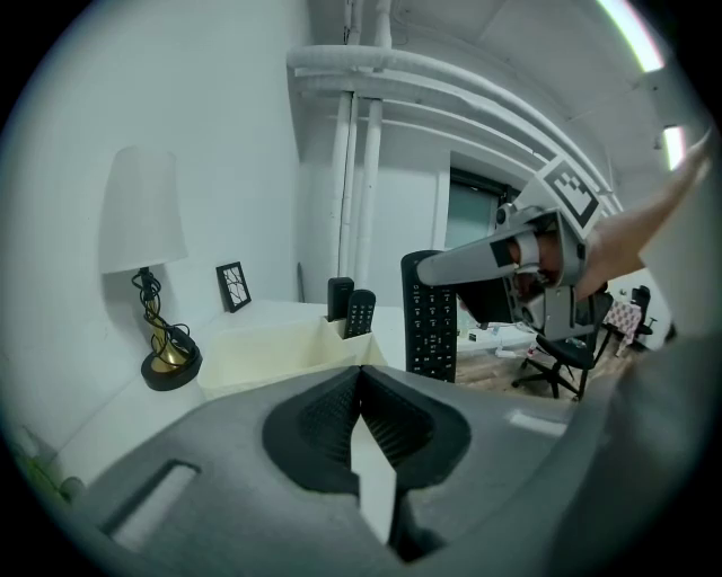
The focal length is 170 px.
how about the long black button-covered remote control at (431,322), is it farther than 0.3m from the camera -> no
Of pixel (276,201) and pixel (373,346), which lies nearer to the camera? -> pixel (373,346)
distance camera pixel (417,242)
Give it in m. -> 1.254m
